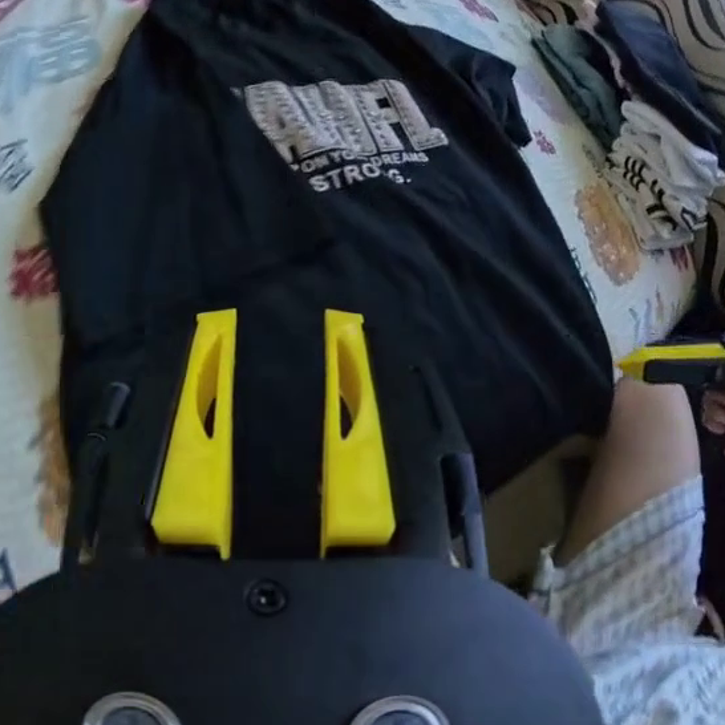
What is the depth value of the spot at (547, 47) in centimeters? ~64.4 cm
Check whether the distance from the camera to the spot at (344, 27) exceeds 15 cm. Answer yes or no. yes
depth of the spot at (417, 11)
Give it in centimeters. ~48.8 cm
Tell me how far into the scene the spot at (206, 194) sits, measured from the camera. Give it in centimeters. ~28.4 cm
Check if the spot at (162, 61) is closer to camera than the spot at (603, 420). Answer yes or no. yes
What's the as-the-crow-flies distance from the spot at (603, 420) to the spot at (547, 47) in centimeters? ~82.6 cm
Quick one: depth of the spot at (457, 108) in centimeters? ~40.6 cm
